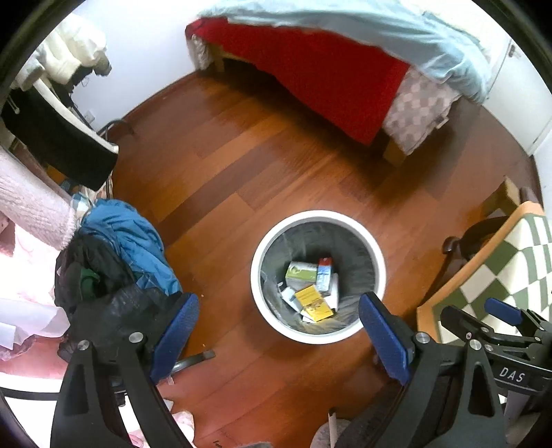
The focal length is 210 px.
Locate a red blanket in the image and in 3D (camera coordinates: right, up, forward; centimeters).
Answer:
(327,76), at (18.7, 59.4, 62.3)

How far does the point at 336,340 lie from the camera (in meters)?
0.329

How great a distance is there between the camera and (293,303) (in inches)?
20.98

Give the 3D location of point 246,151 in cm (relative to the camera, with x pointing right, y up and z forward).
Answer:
(-13.6, 35.0, 85.1)

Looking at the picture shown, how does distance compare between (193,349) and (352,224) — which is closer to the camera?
(352,224)

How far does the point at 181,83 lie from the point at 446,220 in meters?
1.840

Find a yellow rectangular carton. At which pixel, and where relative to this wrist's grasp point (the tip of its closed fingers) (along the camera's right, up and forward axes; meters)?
[312,299], offset (0.083, -0.127, 0.370)

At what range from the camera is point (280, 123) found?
0.909 meters

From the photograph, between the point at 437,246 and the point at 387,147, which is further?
the point at 387,147

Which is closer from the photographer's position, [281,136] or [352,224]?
[352,224]

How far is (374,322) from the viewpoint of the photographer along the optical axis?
92mm

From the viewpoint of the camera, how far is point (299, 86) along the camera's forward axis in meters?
0.758

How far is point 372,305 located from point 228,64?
1757mm

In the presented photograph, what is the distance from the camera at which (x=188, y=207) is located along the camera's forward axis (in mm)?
764

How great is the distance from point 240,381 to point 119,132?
1.611 m

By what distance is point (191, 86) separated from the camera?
1.147 meters

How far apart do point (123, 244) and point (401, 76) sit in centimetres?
97.9

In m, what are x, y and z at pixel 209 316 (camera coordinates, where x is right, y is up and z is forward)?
(-0.217, -0.262, 0.610)

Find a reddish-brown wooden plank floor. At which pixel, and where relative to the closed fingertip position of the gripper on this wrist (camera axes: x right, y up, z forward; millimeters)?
[241,165], offset (-150, 313, 693)

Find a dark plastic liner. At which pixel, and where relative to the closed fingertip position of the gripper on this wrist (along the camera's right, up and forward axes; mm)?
(319, 238), offset (94, 24, 351)

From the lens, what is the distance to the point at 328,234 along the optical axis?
17.91 inches
